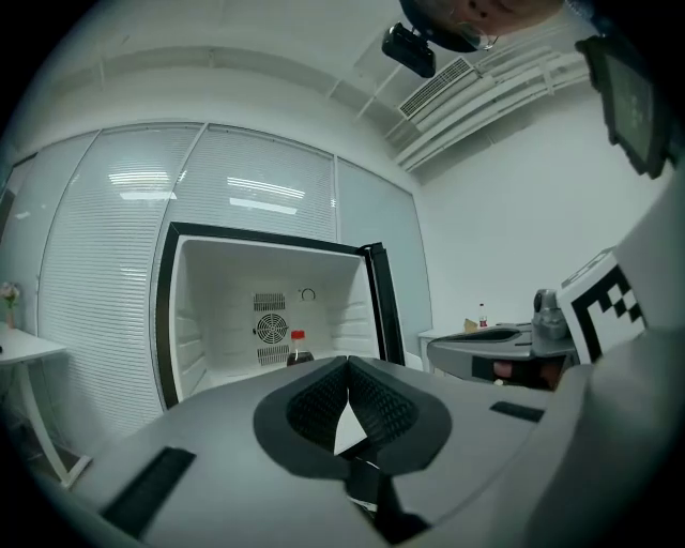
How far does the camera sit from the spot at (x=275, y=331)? Close to 41.5 centimeters.
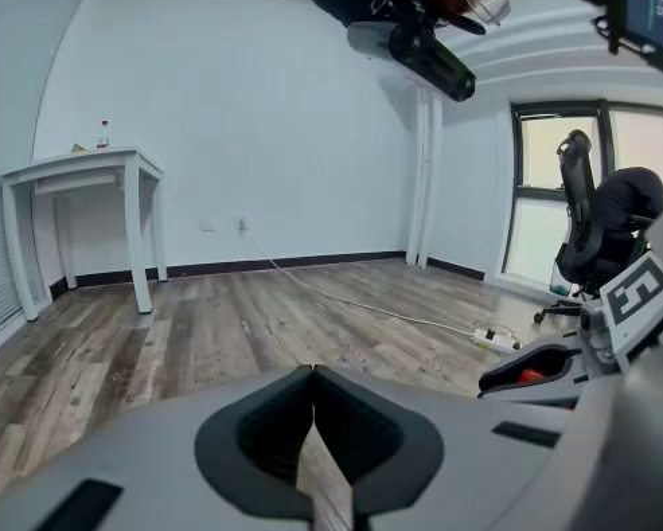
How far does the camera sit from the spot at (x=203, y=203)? Close to 124.4 centimeters.
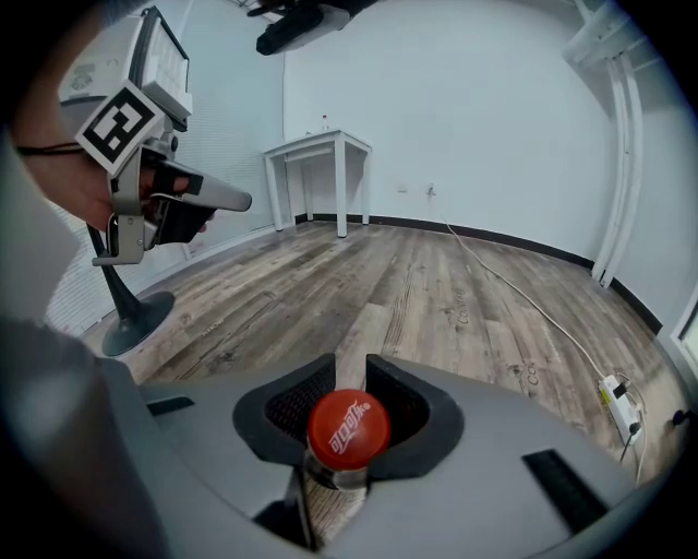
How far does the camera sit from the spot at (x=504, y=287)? Close to 61.0 centimeters.
